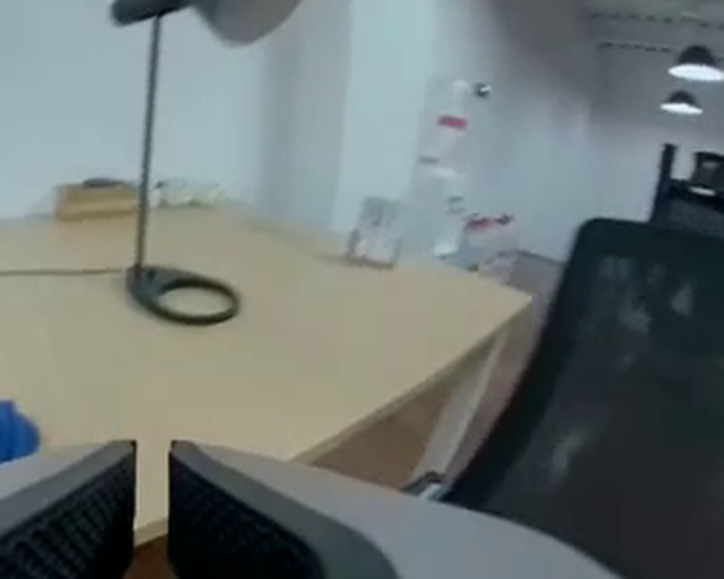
the surface at (9,265) distance from viewpoint: 53.6 centimetres
the surface at (295,252)–the surface at (303,273) distance: 12.8 centimetres
direct distance the surface at (434,454)–the surface at (220,377): 72.6 centimetres
the surface at (359,460) z-depth: 141.7 centimetres
